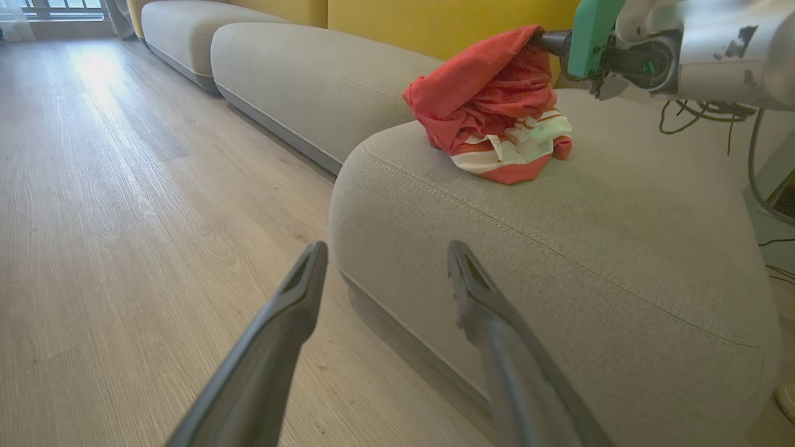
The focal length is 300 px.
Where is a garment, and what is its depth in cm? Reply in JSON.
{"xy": [481, 103], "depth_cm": 34.3}
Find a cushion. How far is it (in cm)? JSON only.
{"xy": [611, 243], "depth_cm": 30.4}
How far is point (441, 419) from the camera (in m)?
0.472
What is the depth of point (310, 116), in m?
0.912
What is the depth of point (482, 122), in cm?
35.3
